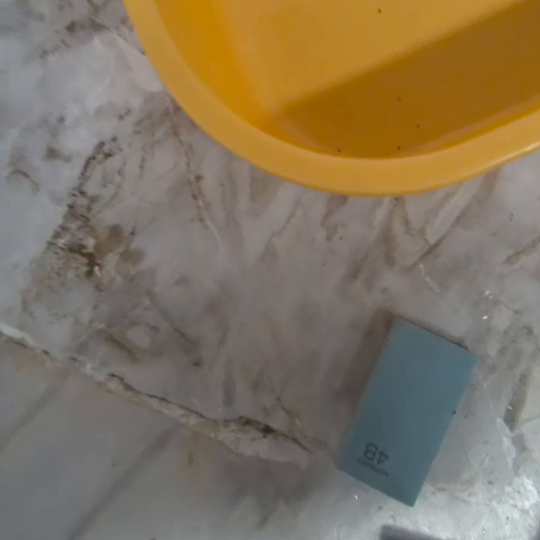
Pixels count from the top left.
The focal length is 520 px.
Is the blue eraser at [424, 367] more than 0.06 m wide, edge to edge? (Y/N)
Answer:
N
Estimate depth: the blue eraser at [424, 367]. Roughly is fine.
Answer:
0.14 m
